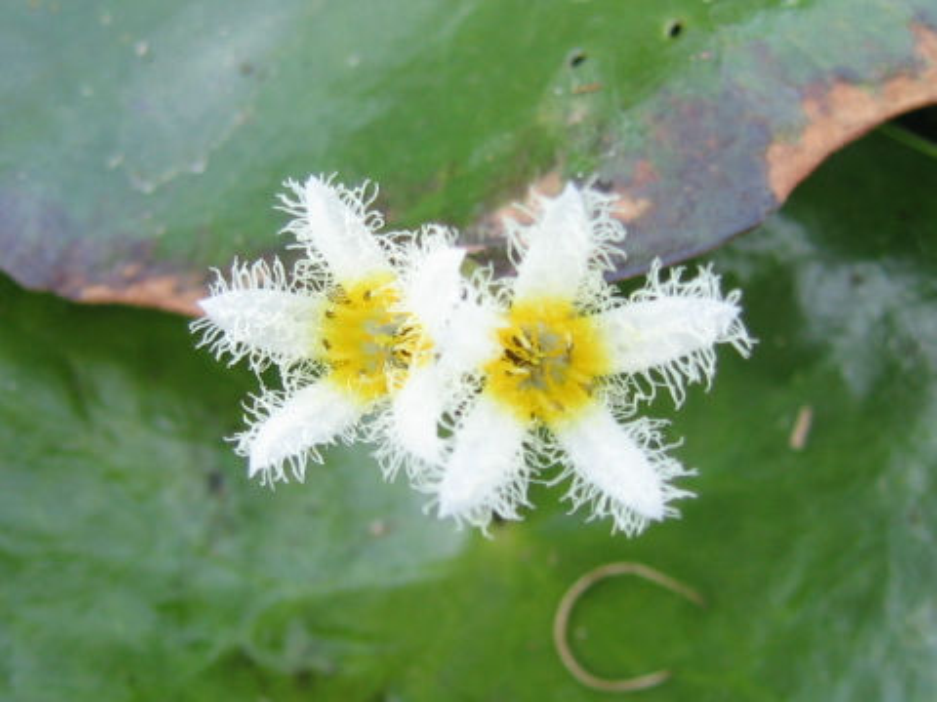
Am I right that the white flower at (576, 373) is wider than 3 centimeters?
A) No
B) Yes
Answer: A
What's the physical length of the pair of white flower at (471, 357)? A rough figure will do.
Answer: 3 centimeters
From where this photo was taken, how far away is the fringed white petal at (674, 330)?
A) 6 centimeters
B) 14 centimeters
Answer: A
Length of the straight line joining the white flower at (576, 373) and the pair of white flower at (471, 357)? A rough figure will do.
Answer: 1 centimeter
